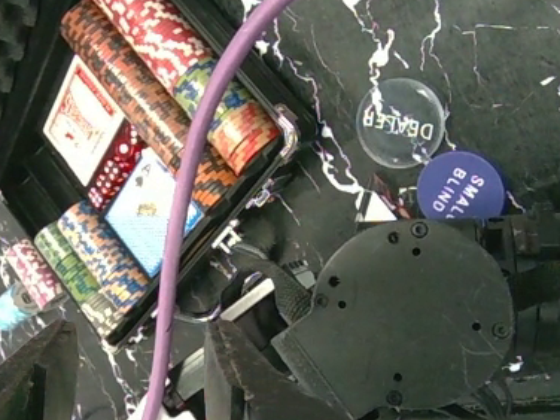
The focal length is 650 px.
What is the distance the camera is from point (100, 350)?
0.633 meters

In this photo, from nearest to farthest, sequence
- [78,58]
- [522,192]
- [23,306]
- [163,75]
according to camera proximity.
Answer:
[522,192] < [163,75] < [78,58] < [23,306]

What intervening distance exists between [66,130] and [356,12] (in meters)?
0.262

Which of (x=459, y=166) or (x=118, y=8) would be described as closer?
(x=459, y=166)

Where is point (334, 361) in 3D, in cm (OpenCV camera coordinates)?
(1.6, 4.6, 19.9)

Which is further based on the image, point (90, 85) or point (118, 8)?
point (90, 85)

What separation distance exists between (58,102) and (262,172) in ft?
0.693

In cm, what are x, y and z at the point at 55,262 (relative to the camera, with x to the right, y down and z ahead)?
(-19.9, 4.6, 54.9)

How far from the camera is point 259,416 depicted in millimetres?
85

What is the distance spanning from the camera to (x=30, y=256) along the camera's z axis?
60.2cm

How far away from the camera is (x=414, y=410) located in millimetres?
197

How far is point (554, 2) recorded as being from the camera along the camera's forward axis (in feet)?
1.074

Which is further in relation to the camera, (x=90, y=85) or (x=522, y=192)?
(x=90, y=85)

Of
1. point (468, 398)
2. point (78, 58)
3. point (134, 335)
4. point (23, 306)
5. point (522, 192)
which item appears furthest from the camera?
point (23, 306)

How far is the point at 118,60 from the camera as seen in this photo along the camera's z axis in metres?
0.439

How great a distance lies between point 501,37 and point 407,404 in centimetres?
21.7

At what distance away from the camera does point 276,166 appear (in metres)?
0.400

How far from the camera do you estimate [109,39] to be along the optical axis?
1.448 ft

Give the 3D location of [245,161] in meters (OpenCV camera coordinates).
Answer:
(-0.023, -0.029, 0.394)

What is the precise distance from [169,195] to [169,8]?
0.130 meters

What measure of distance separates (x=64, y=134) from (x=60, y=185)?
5.5 centimetres

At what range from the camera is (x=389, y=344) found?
7.71 inches

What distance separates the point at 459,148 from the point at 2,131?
38.5cm
